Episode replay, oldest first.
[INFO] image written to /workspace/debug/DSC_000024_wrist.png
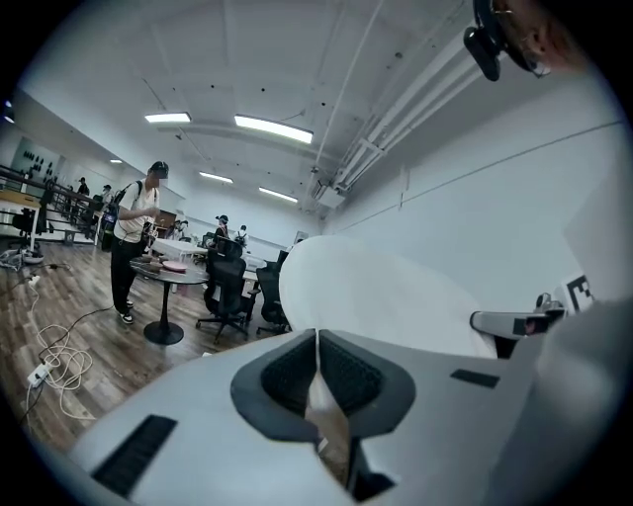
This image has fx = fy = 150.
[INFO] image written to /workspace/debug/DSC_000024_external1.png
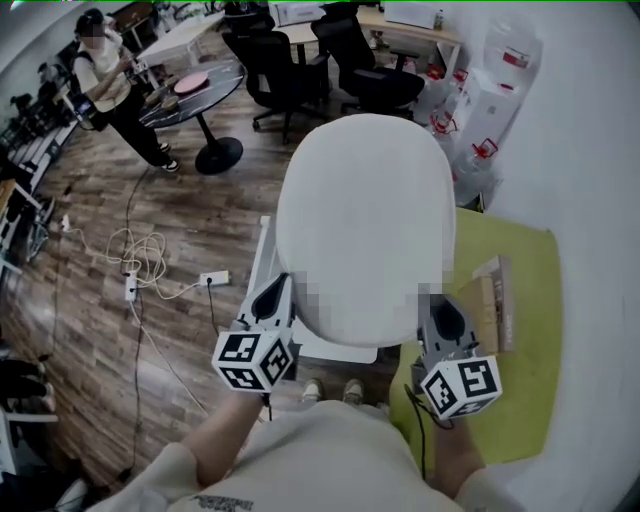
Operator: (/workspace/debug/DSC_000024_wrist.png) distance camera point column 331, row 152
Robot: approx. 301 cm
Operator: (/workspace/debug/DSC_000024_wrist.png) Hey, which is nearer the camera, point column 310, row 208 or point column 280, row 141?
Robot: point column 280, row 141
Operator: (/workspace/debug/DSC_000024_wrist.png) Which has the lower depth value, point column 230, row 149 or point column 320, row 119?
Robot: point column 320, row 119
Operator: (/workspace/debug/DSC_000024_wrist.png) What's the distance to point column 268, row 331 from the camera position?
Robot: approx. 195 cm
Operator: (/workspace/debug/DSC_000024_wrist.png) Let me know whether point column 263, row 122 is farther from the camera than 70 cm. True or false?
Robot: true
